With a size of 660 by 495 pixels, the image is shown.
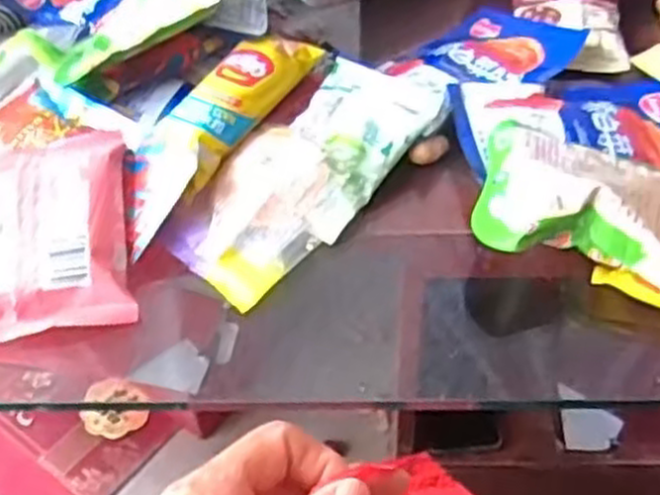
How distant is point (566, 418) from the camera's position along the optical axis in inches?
31.28

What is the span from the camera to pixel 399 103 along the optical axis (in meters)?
0.548

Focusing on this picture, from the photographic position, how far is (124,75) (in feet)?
1.946

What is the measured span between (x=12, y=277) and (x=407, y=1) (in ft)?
1.423

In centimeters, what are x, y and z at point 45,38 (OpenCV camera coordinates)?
(-23.4, -17.2, 64.9)

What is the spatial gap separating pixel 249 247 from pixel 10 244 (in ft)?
0.468

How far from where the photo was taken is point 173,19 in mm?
542

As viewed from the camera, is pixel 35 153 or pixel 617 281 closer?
pixel 617 281

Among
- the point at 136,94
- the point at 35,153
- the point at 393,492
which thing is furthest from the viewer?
the point at 136,94

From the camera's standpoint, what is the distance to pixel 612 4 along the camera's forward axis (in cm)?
66.1

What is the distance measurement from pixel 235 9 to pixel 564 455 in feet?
1.743

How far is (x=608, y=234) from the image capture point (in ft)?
1.471

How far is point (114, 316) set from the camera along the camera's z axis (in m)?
0.461

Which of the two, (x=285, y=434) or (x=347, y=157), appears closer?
(x=285, y=434)

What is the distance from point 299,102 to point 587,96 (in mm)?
211

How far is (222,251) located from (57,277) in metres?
0.097

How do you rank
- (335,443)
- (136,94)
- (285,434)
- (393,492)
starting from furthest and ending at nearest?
1. (335,443)
2. (136,94)
3. (393,492)
4. (285,434)

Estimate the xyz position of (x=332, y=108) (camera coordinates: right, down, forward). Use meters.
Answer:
(0.002, -0.096, 0.546)

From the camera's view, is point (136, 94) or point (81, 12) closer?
point (136, 94)

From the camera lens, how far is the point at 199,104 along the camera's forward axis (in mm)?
531

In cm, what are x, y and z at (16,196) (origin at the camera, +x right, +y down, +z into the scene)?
(-19.3, -3.1, 48.8)

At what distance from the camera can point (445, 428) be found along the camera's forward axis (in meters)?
0.785

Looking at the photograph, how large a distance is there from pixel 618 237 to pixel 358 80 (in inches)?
8.60
